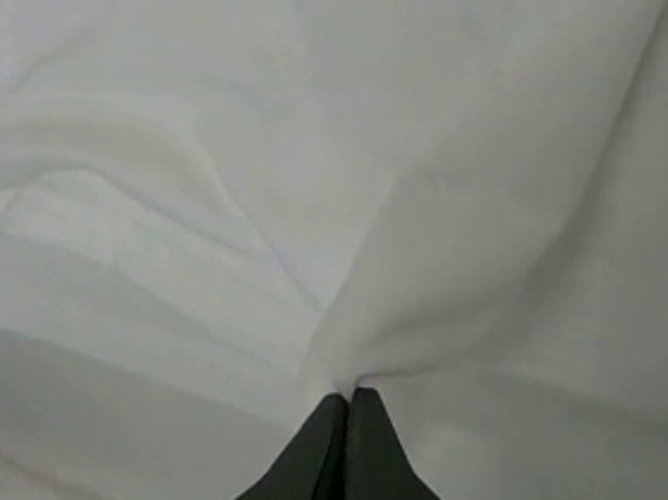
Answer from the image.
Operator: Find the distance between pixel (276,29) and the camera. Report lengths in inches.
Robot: About 8.3in.
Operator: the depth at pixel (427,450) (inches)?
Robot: Maybe 8.2in.
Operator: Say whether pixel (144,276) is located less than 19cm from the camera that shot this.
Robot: No.
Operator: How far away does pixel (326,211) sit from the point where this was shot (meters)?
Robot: The camera is 0.210m from pixel (326,211).
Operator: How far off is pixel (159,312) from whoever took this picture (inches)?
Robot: 10.4in.
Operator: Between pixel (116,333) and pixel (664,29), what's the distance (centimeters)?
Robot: It's about 18.6cm.
